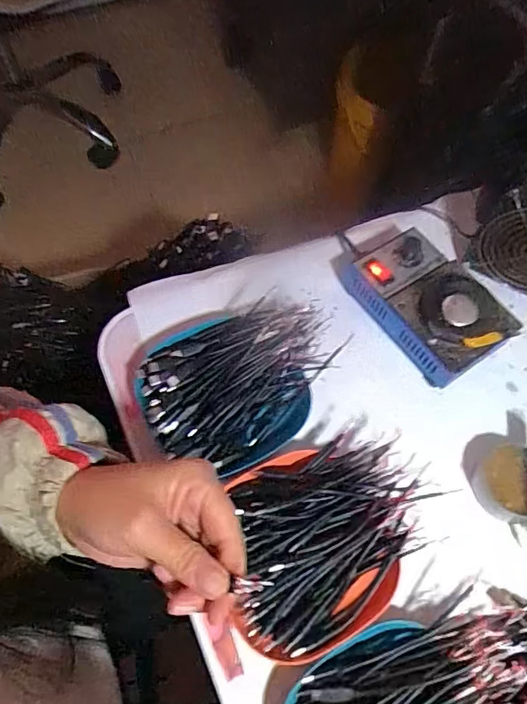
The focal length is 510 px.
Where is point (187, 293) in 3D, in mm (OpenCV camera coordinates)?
(-80, -61, 535)

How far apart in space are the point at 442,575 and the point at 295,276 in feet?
0.999

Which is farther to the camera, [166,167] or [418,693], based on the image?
[166,167]

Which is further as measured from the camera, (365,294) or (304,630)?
(365,294)

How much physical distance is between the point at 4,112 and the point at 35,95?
10.7cm

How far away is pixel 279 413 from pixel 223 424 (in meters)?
0.050

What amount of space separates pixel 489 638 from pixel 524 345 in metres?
0.281

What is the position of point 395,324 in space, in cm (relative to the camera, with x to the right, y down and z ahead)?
(12.7, -2.6, 49.6)

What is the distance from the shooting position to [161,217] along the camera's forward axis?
1480 millimetres

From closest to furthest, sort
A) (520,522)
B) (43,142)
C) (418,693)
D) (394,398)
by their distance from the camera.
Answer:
(418,693)
(520,522)
(394,398)
(43,142)

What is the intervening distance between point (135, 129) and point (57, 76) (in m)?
0.216

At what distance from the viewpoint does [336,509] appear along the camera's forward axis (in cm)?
40.1

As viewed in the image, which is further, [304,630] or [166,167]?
[166,167]

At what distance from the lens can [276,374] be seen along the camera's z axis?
0.457 meters

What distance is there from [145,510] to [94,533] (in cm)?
3.3

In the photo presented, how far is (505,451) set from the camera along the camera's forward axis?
44.4 centimetres

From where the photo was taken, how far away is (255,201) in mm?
1491

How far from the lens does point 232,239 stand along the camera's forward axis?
64.3 cm

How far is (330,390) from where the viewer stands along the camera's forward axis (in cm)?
48.3

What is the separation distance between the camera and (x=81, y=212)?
57.46 inches

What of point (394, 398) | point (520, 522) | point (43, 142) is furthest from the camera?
point (43, 142)

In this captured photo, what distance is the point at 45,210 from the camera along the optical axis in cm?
144.5

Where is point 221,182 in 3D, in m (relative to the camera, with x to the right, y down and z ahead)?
(-0.122, -0.485, 1.473)
